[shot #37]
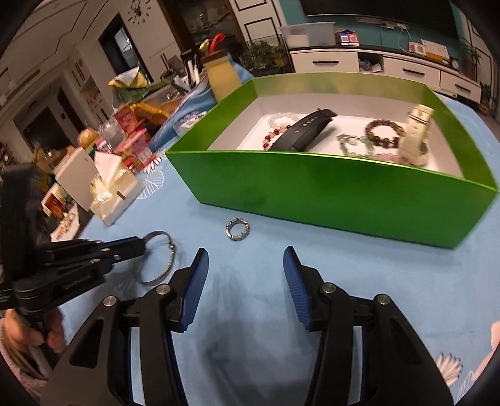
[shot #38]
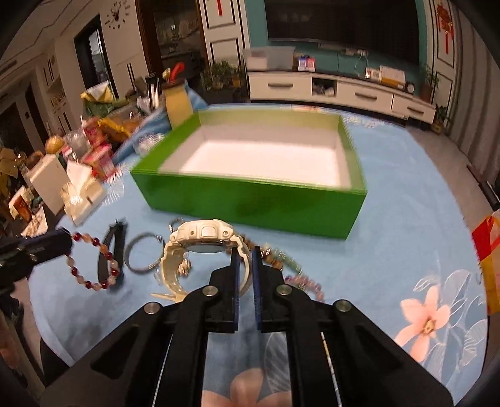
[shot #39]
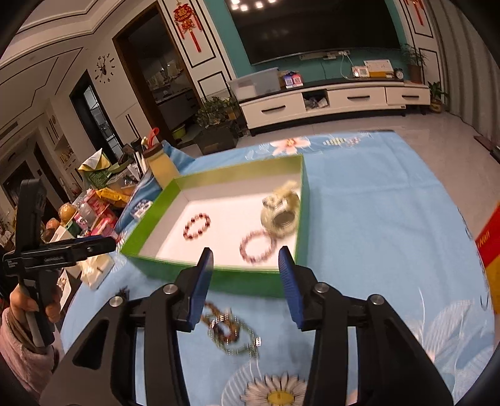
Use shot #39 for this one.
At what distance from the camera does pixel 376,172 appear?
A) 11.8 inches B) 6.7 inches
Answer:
A
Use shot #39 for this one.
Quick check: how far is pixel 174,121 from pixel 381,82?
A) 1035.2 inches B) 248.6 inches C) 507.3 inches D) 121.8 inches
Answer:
D
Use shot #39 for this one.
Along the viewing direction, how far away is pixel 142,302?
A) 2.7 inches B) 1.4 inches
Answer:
A
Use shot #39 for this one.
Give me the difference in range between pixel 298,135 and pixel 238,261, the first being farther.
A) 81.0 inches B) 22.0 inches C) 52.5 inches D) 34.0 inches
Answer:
C
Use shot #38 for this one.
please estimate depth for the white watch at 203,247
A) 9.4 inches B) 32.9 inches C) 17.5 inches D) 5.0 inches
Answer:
D
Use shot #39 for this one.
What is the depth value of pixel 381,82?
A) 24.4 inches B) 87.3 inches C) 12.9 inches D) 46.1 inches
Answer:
D
